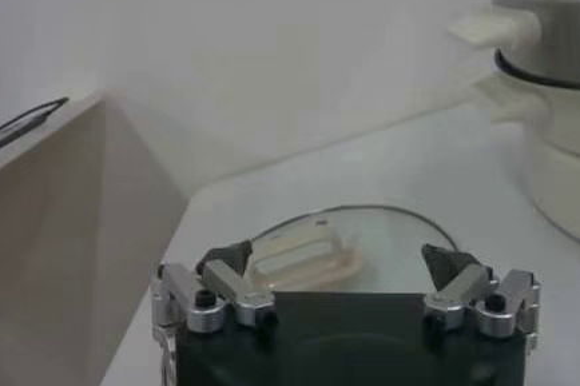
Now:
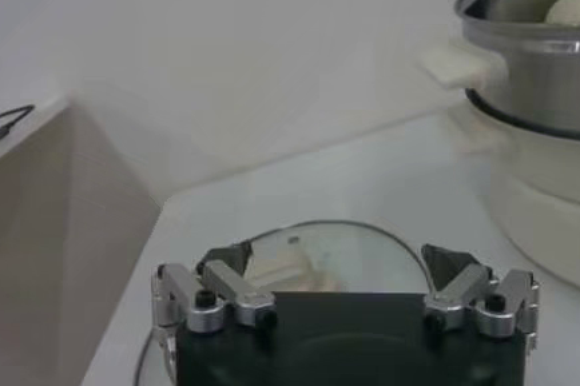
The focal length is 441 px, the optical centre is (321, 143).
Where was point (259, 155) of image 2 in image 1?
[286, 148]
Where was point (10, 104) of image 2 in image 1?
[45, 98]
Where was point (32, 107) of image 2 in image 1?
[67, 99]
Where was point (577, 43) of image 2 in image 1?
out of view
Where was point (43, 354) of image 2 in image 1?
[75, 349]
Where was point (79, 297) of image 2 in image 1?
[110, 291]
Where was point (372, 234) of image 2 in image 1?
[401, 216]
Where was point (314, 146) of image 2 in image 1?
[341, 138]
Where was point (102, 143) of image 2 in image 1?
[133, 136]
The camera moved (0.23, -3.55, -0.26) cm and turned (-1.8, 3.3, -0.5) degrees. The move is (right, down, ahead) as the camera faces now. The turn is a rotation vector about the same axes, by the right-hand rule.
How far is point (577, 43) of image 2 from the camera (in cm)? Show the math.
Match in image 1: out of view, so can't triangulate
Estimated depth ≈ 24.6 cm
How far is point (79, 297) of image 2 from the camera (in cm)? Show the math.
Match in image 1: (110, 291)
Lens distortion: small
Corrected for the turn = (110, 291) rotated by (1.8, -3.3, 0.5) degrees = (79, 278)
Shift in y = 278 − 297 = -19 px
Pixels from centre = 278 − 143 = 135 px
Depth = (focal length × move down − pixels from centre × move ahead) / shift = (441 × (-3.55) − 135 × (-0.26)) / (-19) = (-1565.55 − (-35.1)) / (-19) = -1530.45 / (-19) = 80.5 cm
